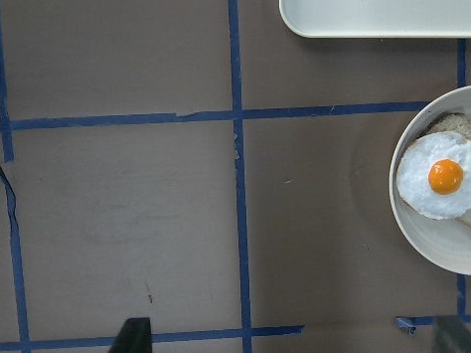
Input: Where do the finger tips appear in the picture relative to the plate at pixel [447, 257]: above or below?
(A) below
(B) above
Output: (A)
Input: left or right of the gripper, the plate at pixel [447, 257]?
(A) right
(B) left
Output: (A)
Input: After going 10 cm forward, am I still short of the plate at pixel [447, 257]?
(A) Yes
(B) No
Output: (A)
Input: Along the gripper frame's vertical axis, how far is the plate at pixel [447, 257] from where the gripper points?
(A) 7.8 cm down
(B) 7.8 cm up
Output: (A)
